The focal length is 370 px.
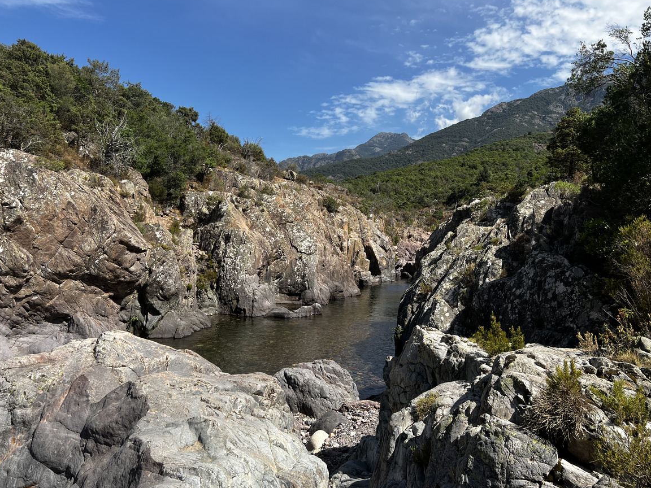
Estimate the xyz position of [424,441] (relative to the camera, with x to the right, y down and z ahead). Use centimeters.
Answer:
(154, 309, 571)

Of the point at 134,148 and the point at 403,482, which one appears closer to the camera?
the point at 403,482

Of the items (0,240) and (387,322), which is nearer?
(0,240)

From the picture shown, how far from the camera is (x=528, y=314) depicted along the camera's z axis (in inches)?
493

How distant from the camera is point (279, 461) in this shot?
8.27 metres

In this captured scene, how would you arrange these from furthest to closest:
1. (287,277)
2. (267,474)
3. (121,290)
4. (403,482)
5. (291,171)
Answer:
(291,171), (287,277), (121,290), (267,474), (403,482)

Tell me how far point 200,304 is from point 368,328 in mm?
14016

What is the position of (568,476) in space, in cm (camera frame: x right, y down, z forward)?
(261, 250, 392)

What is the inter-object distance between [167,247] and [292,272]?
13478 mm

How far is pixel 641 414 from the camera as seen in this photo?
4.10 meters

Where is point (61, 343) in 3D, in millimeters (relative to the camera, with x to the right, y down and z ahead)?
(-13534, 5111, 18712)

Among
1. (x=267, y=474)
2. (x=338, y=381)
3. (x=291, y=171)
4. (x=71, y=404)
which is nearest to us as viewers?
(x=267, y=474)

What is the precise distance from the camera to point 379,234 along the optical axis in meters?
66.0

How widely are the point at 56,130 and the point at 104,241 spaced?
13.1 metres

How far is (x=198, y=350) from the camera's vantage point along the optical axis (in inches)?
851

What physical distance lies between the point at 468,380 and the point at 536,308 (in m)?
5.78

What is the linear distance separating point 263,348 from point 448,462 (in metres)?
18.9

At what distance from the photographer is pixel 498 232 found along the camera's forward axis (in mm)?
17752

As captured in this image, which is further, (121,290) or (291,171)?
(291,171)

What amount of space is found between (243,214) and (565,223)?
98.6ft

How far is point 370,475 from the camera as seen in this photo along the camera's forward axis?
8414 mm

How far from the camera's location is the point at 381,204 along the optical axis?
7995 cm

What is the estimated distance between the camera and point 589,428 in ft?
13.6
